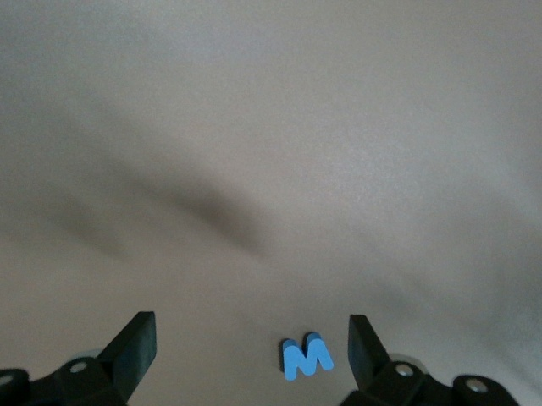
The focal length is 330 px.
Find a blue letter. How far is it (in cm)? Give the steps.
Pixel: (294, 359)
Endpoints: (283, 361), (327, 349)
Span in pixels = √((327 − 283)² + (361 − 349)²) = 46 px
True span ≈ 3.4 cm
Depth = focal length × true span ÷ span in pixels = 330 × 3.4 ÷ 46 = 24.4 cm
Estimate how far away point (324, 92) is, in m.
0.20
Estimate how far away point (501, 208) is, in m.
0.24
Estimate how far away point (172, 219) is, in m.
0.21
